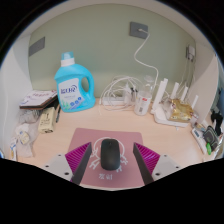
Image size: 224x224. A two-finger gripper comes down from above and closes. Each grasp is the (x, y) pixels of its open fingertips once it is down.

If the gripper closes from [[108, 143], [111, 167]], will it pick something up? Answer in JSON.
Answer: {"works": false, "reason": "too_narrow"}

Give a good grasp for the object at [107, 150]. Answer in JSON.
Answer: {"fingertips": [[97, 154], [122, 154]]}

